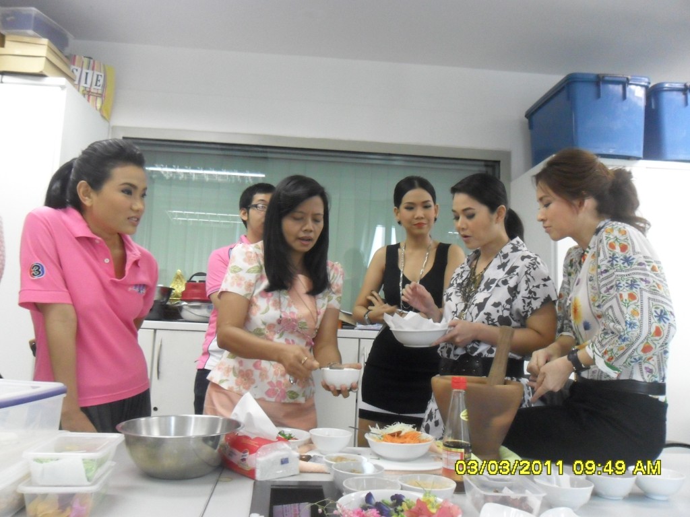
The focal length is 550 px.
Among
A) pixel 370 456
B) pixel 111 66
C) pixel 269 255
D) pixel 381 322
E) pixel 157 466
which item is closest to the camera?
pixel 157 466

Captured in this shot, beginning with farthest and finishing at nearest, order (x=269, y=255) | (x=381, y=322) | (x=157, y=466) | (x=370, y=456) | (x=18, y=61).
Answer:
1. (x=18, y=61)
2. (x=381, y=322)
3. (x=269, y=255)
4. (x=370, y=456)
5. (x=157, y=466)

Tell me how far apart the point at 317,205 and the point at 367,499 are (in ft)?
3.30

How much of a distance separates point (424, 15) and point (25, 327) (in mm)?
2407

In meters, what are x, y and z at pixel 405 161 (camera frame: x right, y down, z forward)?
(0.37, -0.59, 3.32)

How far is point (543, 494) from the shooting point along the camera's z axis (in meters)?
0.90

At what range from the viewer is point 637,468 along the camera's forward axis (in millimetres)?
1081

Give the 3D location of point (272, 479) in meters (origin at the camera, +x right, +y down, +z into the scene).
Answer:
(-0.14, 0.43, 1.06)

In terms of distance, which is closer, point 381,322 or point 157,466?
point 157,466

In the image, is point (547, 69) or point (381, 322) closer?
point (381, 322)

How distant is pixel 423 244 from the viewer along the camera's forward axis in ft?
7.26

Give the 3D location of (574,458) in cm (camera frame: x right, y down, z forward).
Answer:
(52, 46, 125)

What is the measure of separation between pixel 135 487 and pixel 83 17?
105 inches

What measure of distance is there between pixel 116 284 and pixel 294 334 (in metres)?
0.52

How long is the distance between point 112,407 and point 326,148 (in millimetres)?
2069

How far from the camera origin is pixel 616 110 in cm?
272

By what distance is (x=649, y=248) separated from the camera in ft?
4.22

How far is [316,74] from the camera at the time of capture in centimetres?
322

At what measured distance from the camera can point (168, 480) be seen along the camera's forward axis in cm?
104

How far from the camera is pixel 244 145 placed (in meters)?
3.18

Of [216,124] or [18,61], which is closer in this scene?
[18,61]

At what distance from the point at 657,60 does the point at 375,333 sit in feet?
7.34

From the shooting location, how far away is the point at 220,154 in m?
3.21
